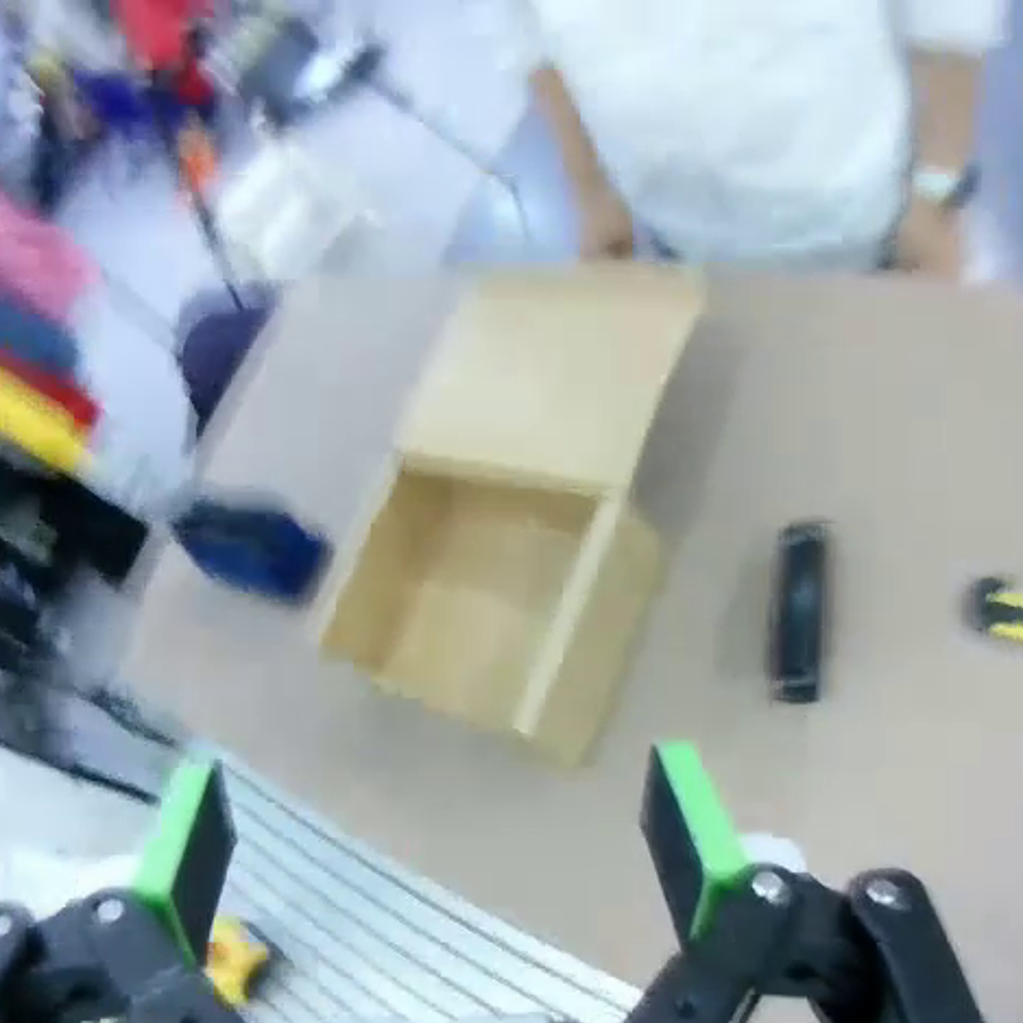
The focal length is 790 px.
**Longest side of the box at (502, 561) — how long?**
approx. 404mm

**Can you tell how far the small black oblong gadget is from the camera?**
approx. 495mm

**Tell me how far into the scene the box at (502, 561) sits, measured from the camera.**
approx. 686mm

